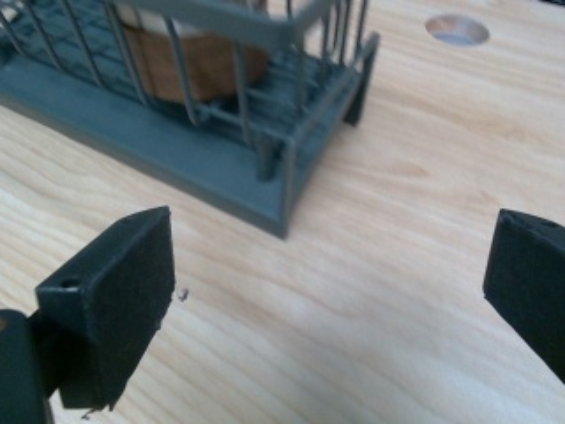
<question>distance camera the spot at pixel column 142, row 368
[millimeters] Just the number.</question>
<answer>148</answer>
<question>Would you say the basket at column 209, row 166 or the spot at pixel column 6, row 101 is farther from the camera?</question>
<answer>spot at pixel column 6, row 101</answer>
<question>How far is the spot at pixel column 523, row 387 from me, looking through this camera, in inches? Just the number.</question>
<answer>5.6</answer>
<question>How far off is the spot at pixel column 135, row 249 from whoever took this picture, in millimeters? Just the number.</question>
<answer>73</answer>
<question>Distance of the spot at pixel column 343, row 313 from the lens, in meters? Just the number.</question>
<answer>0.160</answer>
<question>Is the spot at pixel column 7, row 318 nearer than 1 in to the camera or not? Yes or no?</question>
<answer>No</answer>
